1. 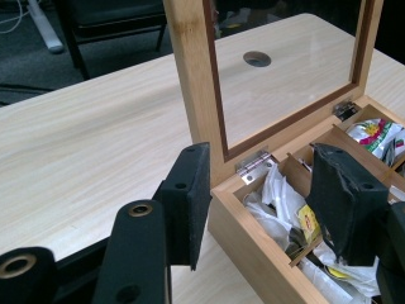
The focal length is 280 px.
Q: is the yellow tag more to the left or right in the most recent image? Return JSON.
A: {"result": "right"}
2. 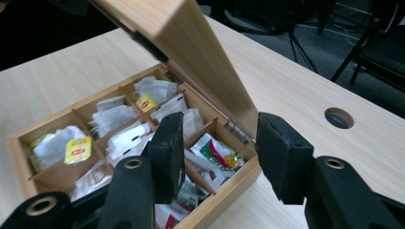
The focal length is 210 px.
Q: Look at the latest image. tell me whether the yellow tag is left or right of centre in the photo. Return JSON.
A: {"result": "left"}
